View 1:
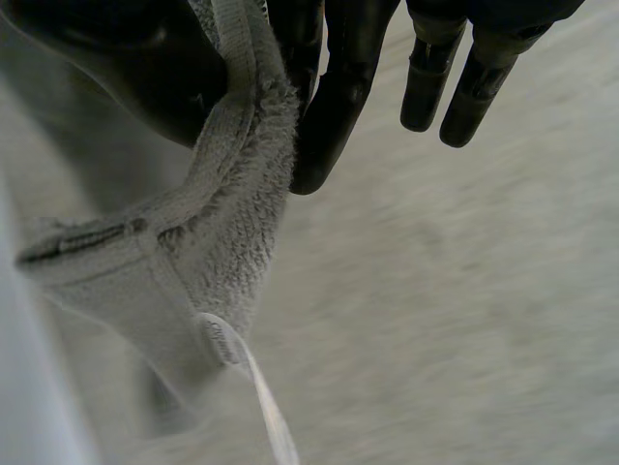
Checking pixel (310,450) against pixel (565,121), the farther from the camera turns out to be pixel (565,121).
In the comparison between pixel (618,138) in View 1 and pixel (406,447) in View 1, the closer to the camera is pixel (406,447) in View 1.
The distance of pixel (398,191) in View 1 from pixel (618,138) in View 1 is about 36.7 cm.
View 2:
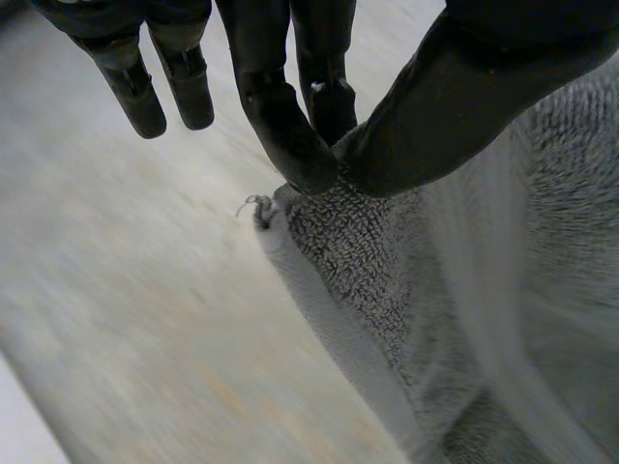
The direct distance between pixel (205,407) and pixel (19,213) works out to 48.0 cm.
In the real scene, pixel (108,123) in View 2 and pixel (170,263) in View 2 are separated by 29.8 cm, point to point.
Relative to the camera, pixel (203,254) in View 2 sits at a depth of 61.4 cm.
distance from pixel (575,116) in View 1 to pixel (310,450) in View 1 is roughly 65.1 cm
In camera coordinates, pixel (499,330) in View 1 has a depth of 54.9 cm.
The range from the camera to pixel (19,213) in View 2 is 66.8 cm.
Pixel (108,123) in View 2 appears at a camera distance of 69.3 cm.
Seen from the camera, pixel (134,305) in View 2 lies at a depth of 60.7 cm.
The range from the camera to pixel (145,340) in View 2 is 59.1 cm.
